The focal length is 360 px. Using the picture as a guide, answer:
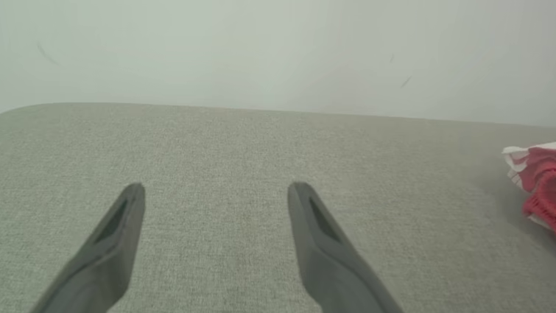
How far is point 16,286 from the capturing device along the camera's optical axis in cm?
18.3

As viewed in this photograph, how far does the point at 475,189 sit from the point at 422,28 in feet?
1.156

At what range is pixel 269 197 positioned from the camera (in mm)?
279

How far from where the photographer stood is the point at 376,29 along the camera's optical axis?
58.6cm

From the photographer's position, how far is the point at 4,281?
18.4cm

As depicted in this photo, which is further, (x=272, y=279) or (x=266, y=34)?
(x=266, y=34)

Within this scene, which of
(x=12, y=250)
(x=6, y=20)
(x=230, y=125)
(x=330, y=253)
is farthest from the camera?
(x=6, y=20)

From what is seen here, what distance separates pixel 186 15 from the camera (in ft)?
1.767

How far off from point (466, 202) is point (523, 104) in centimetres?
46.7

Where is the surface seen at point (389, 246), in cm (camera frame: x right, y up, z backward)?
(7.4, -6.0, -24.9)

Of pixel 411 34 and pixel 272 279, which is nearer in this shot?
pixel 272 279

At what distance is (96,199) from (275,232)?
0.139m

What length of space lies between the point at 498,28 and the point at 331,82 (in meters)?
0.255

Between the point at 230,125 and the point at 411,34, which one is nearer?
the point at 230,125

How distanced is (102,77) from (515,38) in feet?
2.137

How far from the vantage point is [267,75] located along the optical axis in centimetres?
59.7

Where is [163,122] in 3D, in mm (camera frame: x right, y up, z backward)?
(-126, 38, -385)

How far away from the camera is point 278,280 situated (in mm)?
212

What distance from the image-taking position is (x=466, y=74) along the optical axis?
2.085ft

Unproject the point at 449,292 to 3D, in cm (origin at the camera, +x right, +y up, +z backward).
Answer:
(10.1, -8.1, -22.4)

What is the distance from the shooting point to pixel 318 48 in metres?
0.588

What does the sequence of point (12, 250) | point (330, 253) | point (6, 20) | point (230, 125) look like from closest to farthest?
point (330, 253) < point (12, 250) < point (230, 125) < point (6, 20)

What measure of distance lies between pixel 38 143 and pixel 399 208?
337 millimetres
